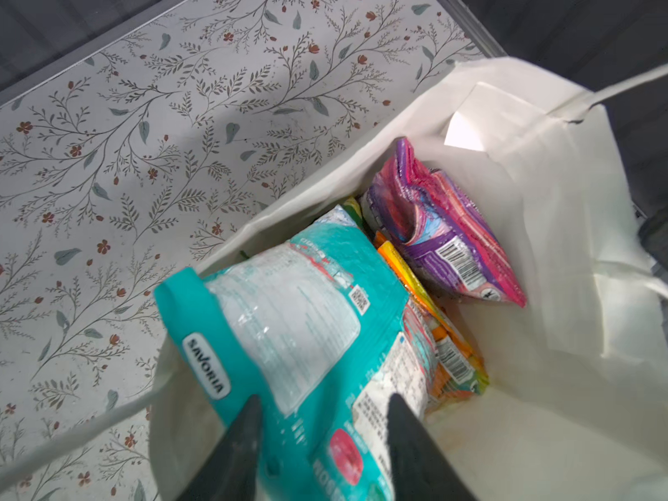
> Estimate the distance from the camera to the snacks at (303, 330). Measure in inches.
4.4 inches
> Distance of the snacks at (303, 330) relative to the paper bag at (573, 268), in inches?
5.7 inches
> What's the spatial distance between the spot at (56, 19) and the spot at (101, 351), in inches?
16.7 inches
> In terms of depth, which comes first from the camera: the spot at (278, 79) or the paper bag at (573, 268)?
the paper bag at (573, 268)
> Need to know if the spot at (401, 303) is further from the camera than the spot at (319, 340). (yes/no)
yes
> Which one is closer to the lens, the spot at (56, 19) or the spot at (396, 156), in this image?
the spot at (396, 156)
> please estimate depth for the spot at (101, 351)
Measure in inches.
12.9 inches
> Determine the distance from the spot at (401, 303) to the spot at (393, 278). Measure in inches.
0.5 inches
